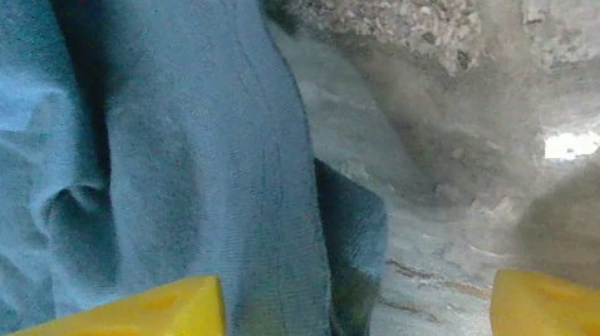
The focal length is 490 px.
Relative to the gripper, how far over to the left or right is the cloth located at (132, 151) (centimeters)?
left: 5.5

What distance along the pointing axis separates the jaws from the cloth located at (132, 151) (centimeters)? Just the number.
3.4

